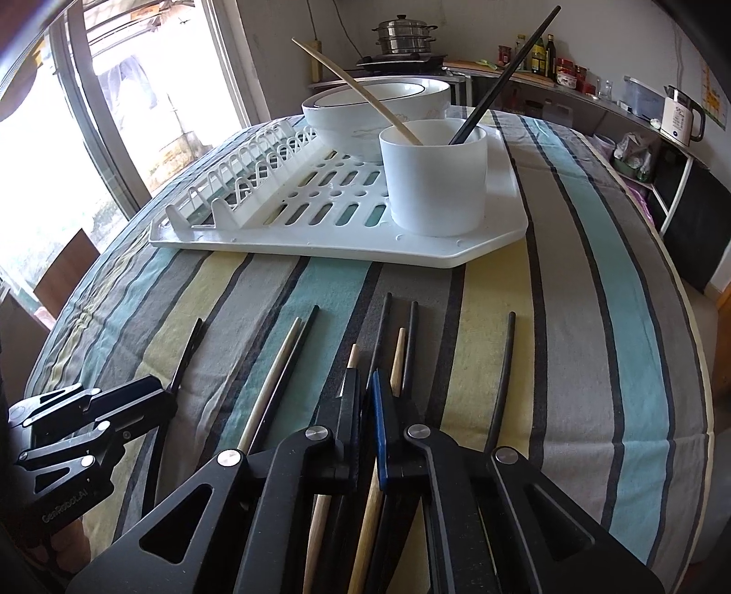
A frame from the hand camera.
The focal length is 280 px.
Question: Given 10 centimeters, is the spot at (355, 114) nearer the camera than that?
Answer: No

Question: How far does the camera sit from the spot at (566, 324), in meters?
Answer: 0.132 meters

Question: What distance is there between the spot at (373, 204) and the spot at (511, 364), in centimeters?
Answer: 15.3 centimeters

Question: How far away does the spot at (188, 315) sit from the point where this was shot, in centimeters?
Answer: 18.0 centimeters

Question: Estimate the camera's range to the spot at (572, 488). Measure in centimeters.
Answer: 8.1 centimeters

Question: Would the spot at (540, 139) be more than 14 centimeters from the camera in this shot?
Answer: Yes

